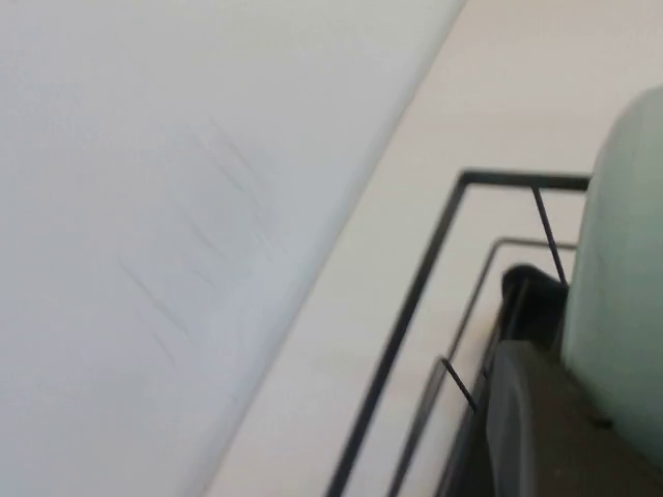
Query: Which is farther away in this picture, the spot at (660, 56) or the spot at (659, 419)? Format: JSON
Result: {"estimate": "spot at (660, 56)"}
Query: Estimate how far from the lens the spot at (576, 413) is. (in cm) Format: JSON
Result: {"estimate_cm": 8.5}
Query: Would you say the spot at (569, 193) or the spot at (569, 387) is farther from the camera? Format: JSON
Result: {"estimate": "spot at (569, 193)"}
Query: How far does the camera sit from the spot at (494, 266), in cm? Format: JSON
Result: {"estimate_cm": 46.5}
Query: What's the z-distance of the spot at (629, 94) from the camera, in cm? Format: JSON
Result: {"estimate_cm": 49.2}
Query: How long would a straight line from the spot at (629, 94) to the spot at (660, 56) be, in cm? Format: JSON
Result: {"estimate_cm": 4.4}
